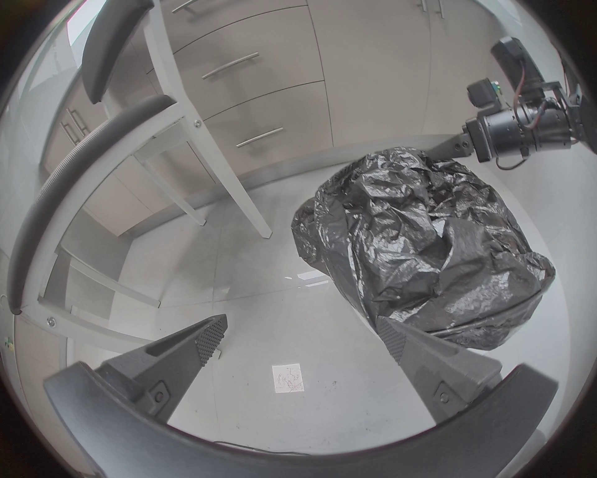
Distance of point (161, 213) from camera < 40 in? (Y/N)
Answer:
Y
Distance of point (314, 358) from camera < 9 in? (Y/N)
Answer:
N
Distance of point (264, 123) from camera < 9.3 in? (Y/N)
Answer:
N
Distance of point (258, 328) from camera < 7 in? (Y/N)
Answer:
N
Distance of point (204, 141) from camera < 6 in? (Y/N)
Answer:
N
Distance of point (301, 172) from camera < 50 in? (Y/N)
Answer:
Y
